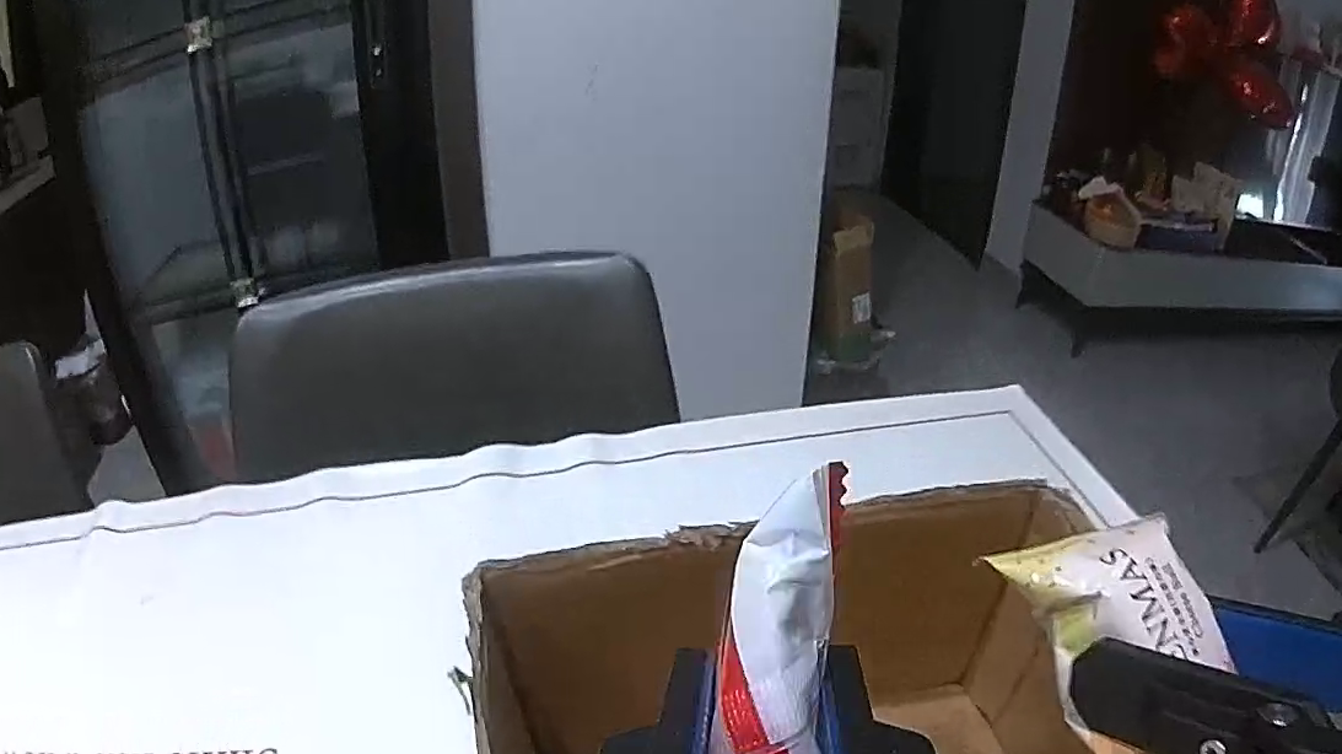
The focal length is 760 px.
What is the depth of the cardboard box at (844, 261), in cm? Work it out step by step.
True span: about 34.6 cm
Endpoints: (844, 195), (844, 361)
Span in the image = 361 - 195 = 166 px
Depth = focal length * true span / span in the image = 760 * 34.6 / 166 = 158.4 cm
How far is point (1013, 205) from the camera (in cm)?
245.6
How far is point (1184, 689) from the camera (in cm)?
11.3
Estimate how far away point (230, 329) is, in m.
1.211
